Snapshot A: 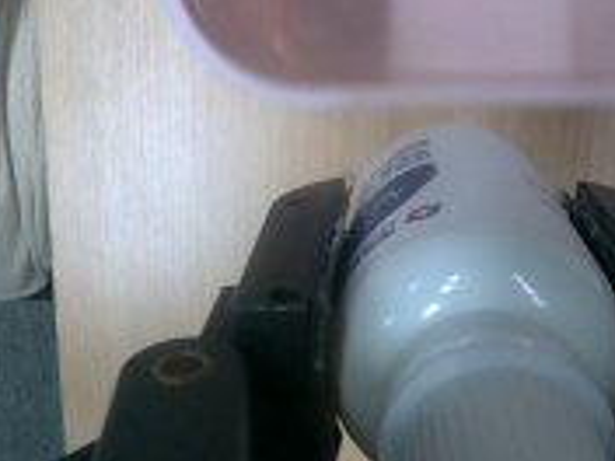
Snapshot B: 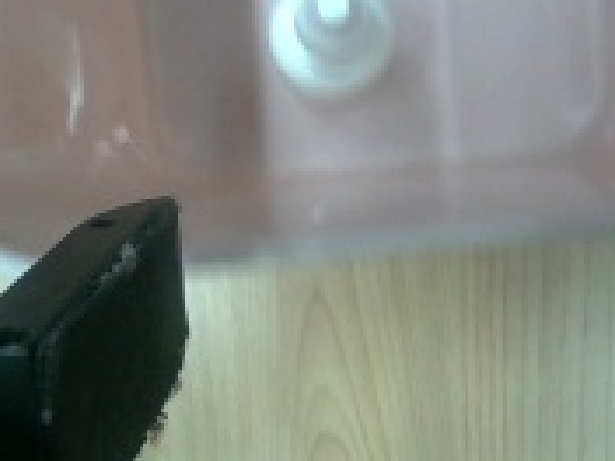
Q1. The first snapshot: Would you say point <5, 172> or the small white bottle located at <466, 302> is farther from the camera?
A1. point <5, 172>

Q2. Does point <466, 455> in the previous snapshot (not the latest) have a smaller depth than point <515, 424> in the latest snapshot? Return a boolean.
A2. true

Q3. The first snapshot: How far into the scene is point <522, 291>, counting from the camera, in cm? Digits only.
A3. 7.4

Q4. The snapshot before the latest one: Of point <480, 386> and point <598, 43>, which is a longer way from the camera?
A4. point <598, 43>

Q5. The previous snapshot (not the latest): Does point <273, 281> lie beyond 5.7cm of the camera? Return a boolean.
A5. true

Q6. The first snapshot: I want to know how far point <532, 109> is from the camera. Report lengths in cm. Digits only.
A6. 25.0

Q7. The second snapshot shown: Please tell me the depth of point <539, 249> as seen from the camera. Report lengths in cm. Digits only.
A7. 23.8

